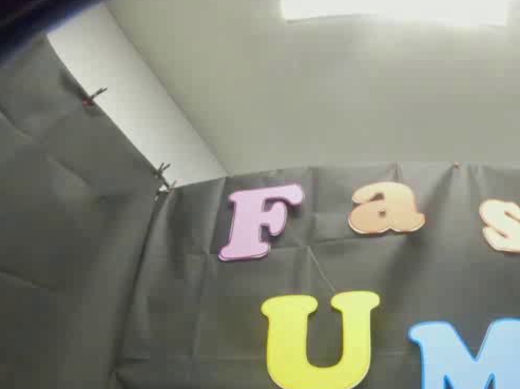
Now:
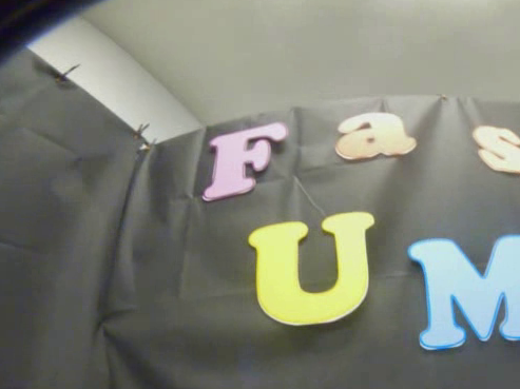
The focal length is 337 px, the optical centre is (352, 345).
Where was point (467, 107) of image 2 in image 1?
[477, 176]
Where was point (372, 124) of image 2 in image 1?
[385, 196]
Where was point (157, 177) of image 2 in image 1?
[176, 226]
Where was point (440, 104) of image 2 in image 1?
[451, 174]
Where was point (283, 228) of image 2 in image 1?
[294, 300]
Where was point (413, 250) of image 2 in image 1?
[413, 332]
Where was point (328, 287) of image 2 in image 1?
[333, 363]
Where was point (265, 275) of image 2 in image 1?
[275, 346]
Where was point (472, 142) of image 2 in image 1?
[477, 218]
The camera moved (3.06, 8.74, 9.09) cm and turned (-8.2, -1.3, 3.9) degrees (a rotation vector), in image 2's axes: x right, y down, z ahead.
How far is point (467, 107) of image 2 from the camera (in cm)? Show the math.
In image 1: (477, 176)
Lens distortion: too large to triangulate
Depth by eye ≈ 94.6 cm
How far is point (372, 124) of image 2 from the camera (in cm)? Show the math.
In image 1: (385, 196)
Lens distortion: too large to triangulate
Depth by eye ≈ 97.4 cm
